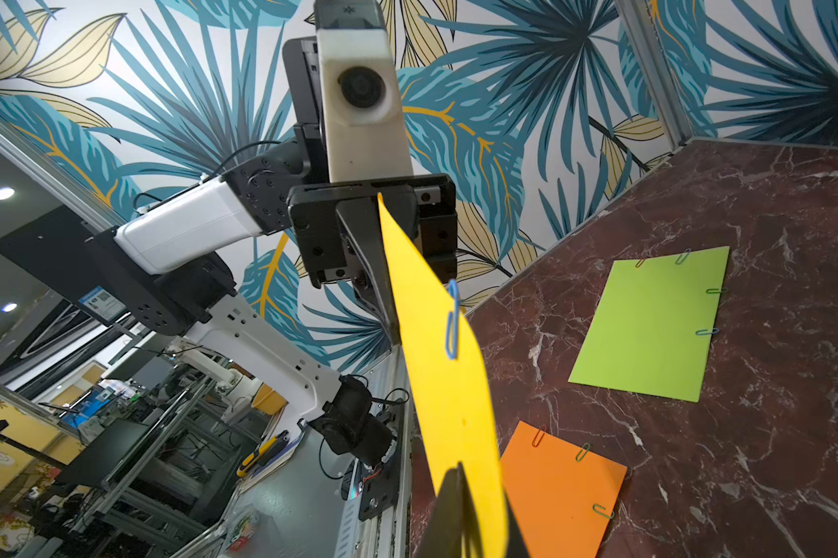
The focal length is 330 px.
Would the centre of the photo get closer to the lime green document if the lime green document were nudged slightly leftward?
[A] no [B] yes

[B]

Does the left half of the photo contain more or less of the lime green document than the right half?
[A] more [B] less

[B]

